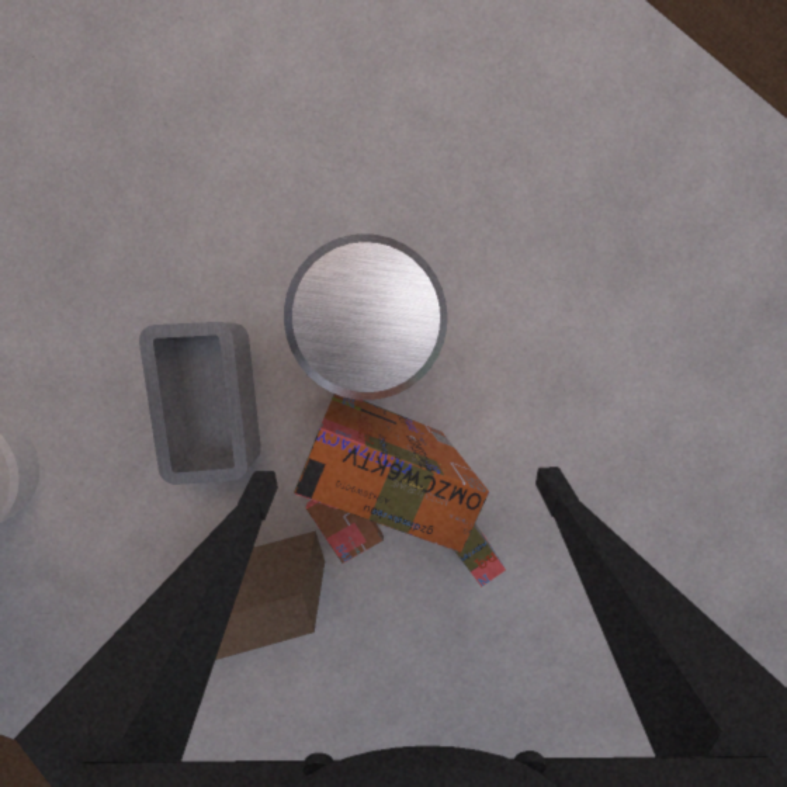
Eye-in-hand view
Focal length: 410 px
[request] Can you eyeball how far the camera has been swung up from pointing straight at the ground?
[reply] 10 degrees
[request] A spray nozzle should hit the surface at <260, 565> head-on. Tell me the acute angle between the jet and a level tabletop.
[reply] 0 degrees
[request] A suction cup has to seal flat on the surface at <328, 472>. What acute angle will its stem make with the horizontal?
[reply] 90 degrees
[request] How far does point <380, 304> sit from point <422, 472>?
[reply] 3 in
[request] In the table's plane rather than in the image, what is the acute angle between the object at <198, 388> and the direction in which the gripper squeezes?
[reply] 88 degrees
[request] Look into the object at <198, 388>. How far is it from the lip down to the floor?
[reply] 1 in
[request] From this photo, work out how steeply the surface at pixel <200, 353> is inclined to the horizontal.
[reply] 0 degrees
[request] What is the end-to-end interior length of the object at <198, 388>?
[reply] 3 in
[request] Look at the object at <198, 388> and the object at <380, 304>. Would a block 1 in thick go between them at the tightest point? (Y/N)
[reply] Y
